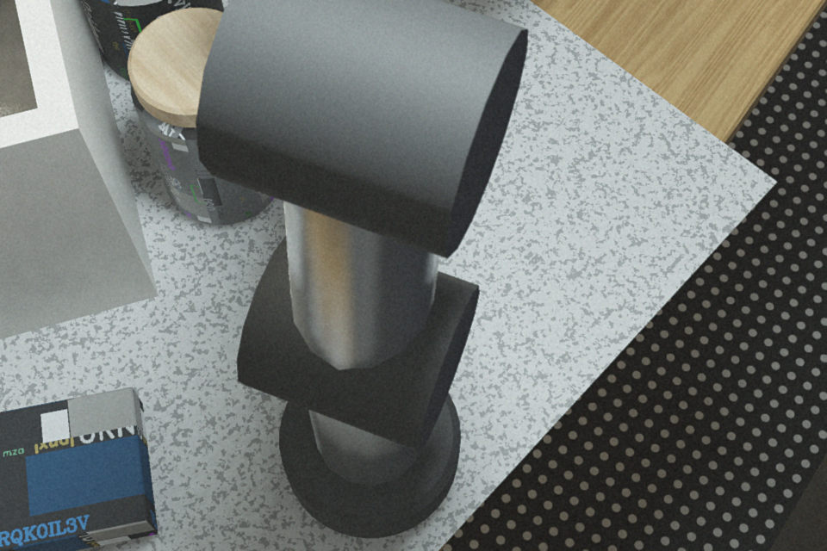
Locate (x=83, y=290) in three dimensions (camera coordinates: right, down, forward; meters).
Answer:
(-0.168, 0.008, 0.600)

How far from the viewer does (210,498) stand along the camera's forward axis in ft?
1.923

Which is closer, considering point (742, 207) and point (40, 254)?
point (40, 254)

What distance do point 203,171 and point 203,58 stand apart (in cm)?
6.0

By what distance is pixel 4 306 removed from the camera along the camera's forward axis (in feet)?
1.934

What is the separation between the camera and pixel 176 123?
1.819ft

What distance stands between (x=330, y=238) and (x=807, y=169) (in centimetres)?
144.3

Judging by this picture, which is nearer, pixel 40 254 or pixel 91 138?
pixel 91 138

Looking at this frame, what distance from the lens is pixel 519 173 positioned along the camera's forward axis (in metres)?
0.664

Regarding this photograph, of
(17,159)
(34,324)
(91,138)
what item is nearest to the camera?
(17,159)

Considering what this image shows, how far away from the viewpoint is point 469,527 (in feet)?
4.758

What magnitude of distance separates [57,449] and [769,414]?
113.8 centimetres

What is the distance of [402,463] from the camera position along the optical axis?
541 mm

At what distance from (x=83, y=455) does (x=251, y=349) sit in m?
0.182

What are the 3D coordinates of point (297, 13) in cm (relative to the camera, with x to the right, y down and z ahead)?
(-3.0, -6.8, 30.4)

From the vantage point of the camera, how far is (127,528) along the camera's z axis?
1.825 feet

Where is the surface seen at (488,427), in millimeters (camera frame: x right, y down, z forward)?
(38, 77, 602)

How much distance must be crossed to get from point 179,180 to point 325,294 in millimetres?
249

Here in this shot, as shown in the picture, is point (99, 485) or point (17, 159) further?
point (99, 485)

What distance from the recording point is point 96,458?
56.6cm

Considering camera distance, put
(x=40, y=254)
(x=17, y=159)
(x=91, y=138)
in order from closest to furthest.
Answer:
(x=17, y=159) < (x=91, y=138) < (x=40, y=254)

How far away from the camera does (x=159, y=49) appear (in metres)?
0.559

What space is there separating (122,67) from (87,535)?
266 mm
